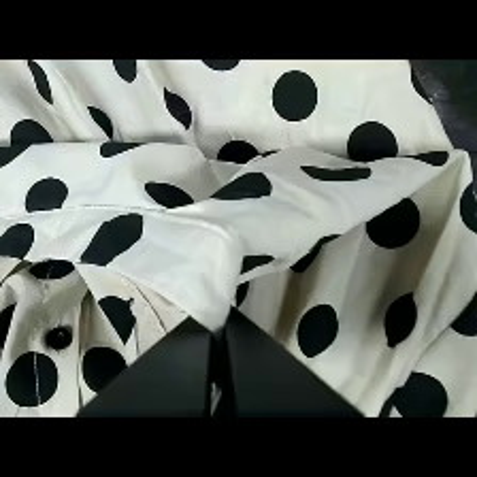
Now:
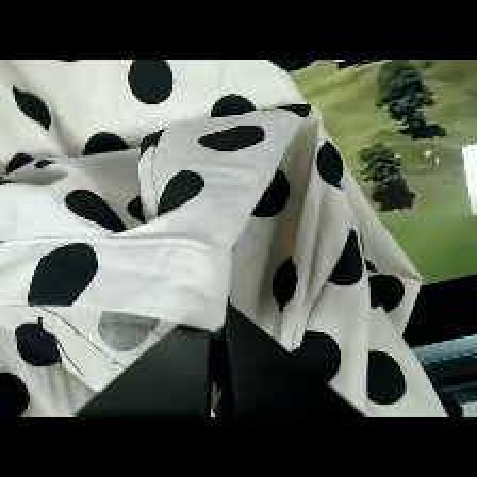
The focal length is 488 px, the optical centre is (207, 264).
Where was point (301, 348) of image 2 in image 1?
[405, 387]
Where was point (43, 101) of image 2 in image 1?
[187, 103]
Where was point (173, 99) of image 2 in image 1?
[313, 118]
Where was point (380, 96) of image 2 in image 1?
out of view
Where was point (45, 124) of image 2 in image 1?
[186, 125]
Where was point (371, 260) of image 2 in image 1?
out of view
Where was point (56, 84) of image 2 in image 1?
[203, 89]
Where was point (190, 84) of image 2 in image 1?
[333, 106]
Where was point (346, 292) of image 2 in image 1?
[465, 343]
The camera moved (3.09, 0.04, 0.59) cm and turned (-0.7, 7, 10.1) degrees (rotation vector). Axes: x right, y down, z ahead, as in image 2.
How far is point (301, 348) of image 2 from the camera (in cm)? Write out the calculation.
Same point in image 1: (405, 387)
Lens distortion: small
With the camera's turn undone = (405, 387) rotated by (0.7, -7, -10.1) degrees = (355, 346)
Parallax in x = 355 - 301 = 54 px
Pixels from centre = 355 - 207 = 148 px
Depth = (focal length × move right - pixels from centre × move ahead) / parallax = (488 × 3.09 - 148 × 0.59) / 54 = (1507.92 - 87.32) / 54 = 1420.6 / 54 = 26.3 cm
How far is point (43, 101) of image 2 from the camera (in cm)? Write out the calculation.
Same point in image 1: (187, 103)
Lens distortion: small
With the camera's turn undone = (187, 103) rotated by (0.7, -7, -10.1) degrees = (98, 105)
Parallax in x = 98 - 43 = 55 px
Pixels from centre = 98 - 207 = -109 px
Depth = (focal length × move right - pixels from centre × move ahead) / parallax = (488 × 3.09 - (-109) × 0.59) / 55 = (1507.92 - (-64.31)) / 55 = 1572.23 / 55 = 28.6 cm
